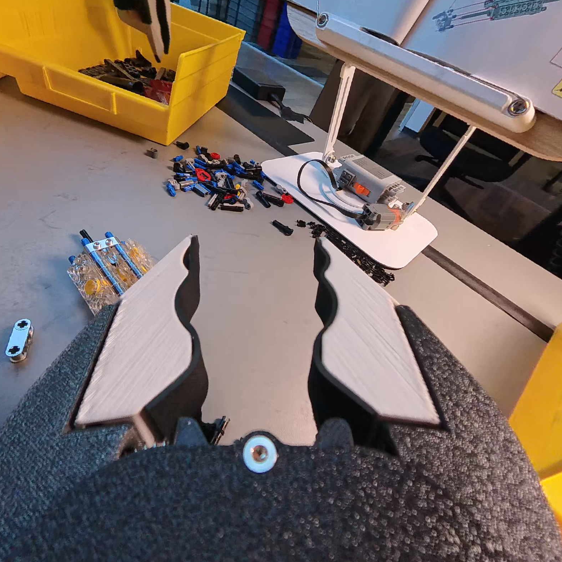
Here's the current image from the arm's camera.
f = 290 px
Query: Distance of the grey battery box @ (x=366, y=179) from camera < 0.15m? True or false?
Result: false
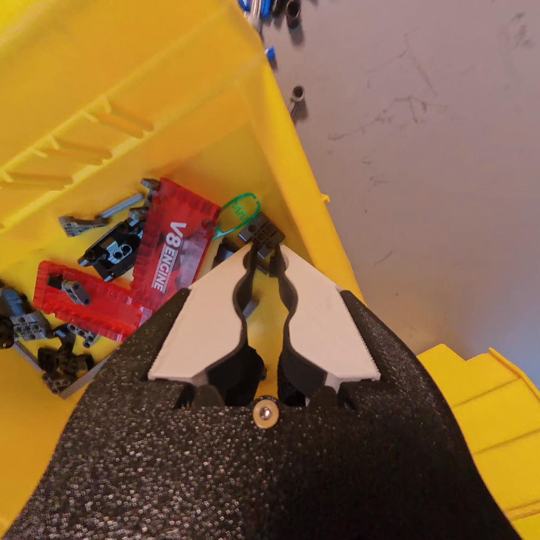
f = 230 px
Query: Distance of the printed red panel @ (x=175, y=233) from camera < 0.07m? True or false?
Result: false
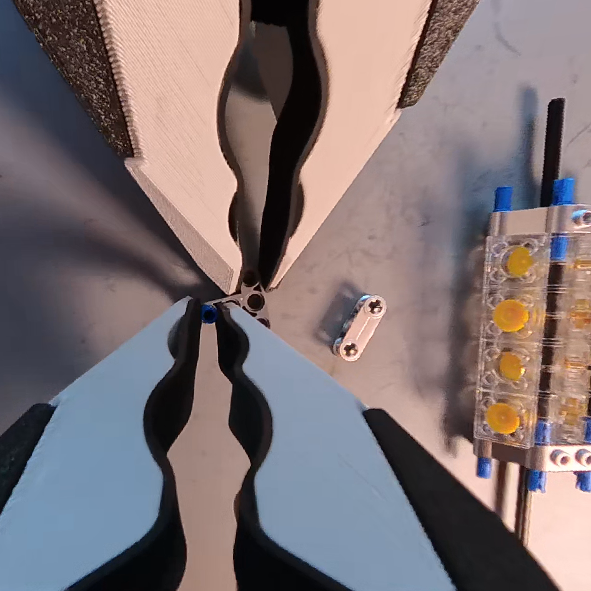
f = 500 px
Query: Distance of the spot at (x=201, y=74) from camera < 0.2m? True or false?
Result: true
